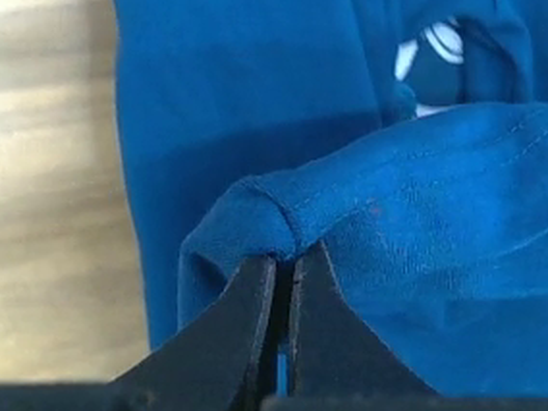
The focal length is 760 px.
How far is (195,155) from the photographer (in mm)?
199

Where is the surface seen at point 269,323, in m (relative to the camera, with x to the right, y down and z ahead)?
(-0.001, 0.016, 0.102)

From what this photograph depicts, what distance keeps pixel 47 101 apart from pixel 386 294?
0.109m

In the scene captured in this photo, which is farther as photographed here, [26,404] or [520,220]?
[520,220]

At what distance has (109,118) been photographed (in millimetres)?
211

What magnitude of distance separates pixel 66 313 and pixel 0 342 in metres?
0.018

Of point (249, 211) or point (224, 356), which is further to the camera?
point (249, 211)

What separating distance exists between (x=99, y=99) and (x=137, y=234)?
0.039 meters

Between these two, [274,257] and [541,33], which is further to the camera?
[541,33]

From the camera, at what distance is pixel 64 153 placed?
0.685 ft

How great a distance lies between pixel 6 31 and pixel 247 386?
0.497ft

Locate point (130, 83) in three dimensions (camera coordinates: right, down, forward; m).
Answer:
(-0.036, -0.031, 0.192)

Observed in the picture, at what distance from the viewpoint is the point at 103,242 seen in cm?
21.6

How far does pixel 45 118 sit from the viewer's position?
20.6cm

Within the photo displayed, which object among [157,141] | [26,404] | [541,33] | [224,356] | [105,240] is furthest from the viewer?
[541,33]

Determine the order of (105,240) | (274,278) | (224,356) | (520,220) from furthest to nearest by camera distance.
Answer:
(105,240), (520,220), (274,278), (224,356)

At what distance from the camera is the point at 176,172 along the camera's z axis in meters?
0.199

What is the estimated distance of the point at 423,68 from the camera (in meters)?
0.232

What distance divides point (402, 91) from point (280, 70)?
4.5cm

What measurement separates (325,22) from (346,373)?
136 mm

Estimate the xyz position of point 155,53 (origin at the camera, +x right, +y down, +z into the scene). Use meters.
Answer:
(-0.030, -0.039, 0.191)

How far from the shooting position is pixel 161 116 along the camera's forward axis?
195mm

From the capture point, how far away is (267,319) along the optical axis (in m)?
0.103
